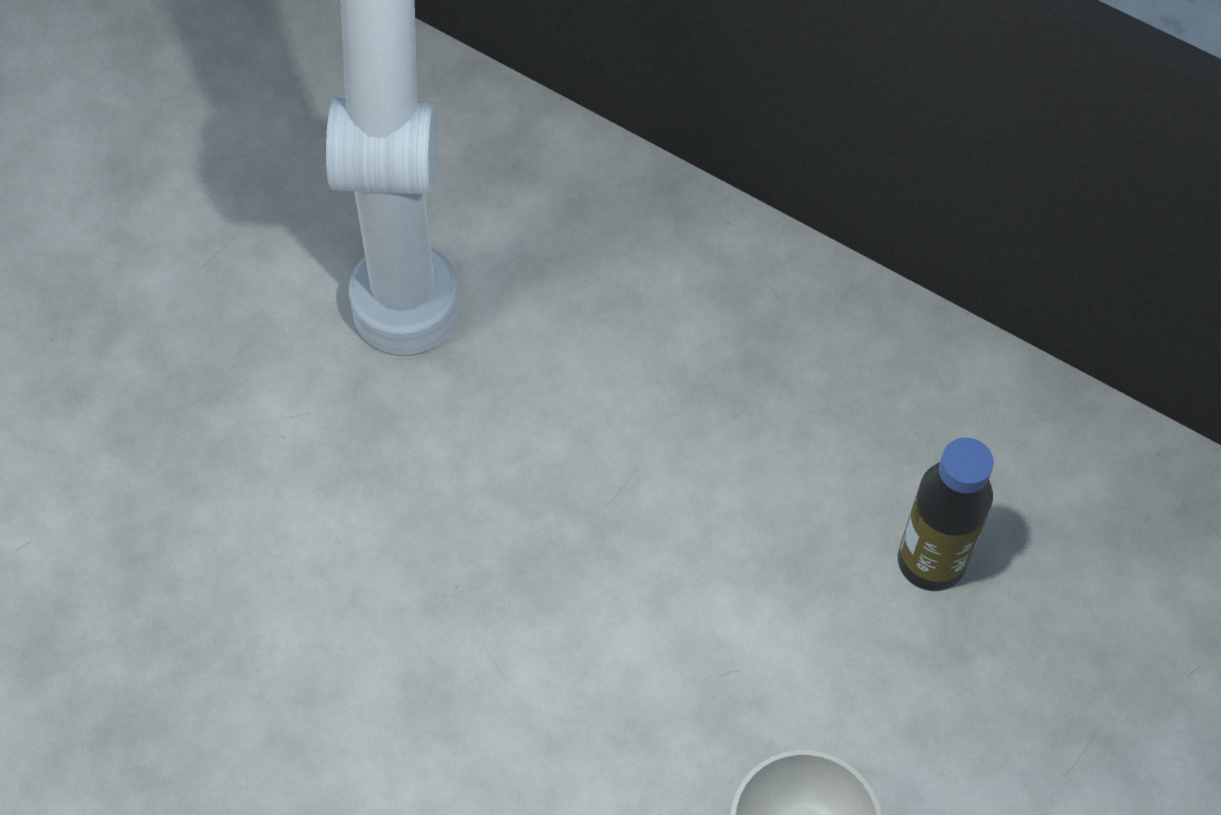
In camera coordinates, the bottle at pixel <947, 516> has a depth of 1.21 m.
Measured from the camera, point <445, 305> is 1.35 m away.
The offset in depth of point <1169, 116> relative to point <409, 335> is -0.21 m.
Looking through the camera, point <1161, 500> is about 1.33 m away.
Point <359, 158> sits 1.20 m from the camera.
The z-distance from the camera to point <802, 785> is 1.22 m.
